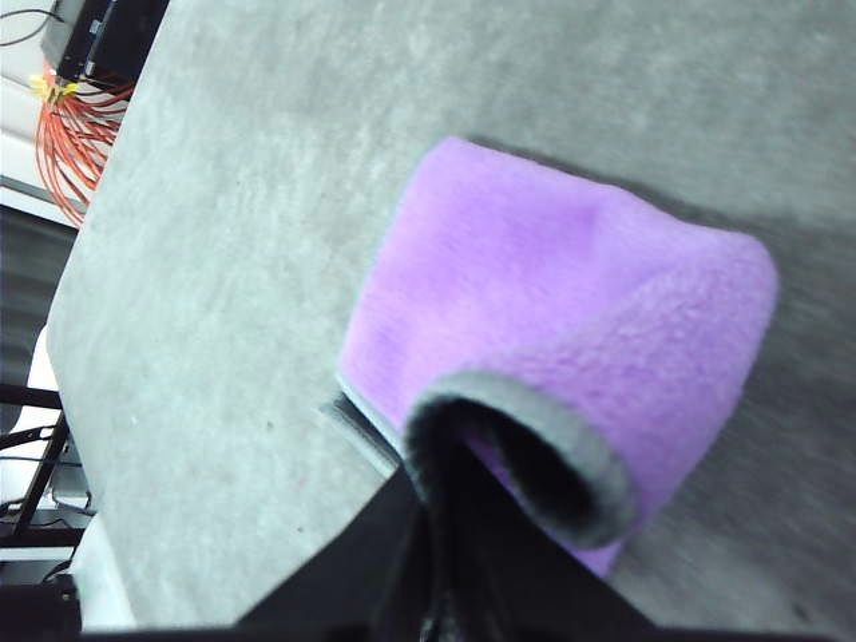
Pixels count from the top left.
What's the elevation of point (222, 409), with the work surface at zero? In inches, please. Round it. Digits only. 0
